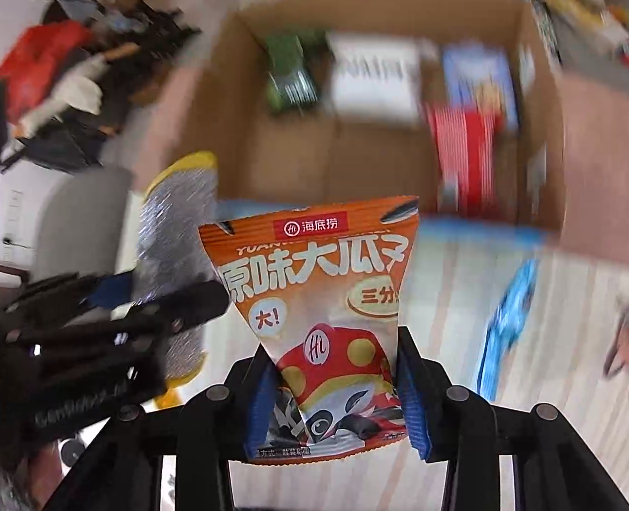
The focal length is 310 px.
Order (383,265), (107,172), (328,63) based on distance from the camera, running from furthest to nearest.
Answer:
(107,172)
(328,63)
(383,265)

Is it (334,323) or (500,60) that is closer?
(334,323)

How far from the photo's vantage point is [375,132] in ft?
1.133

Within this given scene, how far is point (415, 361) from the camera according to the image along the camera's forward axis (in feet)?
0.290

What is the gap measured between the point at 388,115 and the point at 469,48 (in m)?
0.144

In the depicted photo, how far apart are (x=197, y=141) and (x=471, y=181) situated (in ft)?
0.994

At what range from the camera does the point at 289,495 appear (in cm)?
35.6

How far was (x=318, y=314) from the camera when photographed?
90 mm

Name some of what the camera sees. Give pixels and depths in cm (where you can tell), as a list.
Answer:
- box (544,115)
- orange snack bag (319,286): 8.8 cm
- red pack (464,140): 27.0 cm
- blue packet (509,321): 28.7 cm

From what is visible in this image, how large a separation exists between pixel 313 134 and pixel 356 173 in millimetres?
79

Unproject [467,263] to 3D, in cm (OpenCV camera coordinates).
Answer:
(16.6, 0.8, 30.9)

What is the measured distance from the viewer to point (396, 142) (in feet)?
1.103

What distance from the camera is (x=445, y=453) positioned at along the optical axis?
5.8 centimetres

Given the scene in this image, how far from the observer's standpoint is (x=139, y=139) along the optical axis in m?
1.562

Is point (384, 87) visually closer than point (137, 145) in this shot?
Yes

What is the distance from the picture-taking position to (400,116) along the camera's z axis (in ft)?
0.993

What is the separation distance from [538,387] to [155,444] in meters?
0.381

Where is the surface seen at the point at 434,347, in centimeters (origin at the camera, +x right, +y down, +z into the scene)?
(13.2, 10.3, 31.4)
